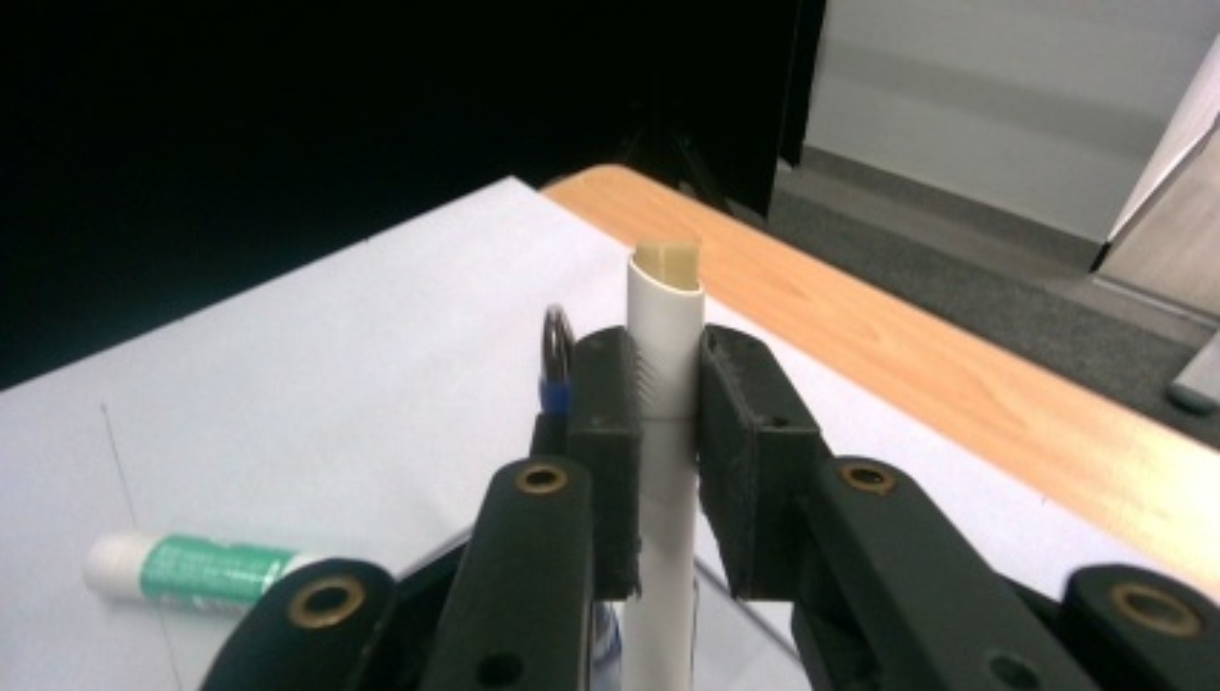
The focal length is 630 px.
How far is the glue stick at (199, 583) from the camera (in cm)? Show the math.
True size ≈ 2.4 cm
Edges: (196, 608), (206, 540)
Apparent size = √((206 - 196)² + (608 - 540)²) = 69 px
Distance from the camera = focal length · true size / apparent size = 630 · 2.4 / 69 = 21.9 cm
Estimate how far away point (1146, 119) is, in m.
1.19
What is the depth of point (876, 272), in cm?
145.7
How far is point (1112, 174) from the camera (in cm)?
127.0
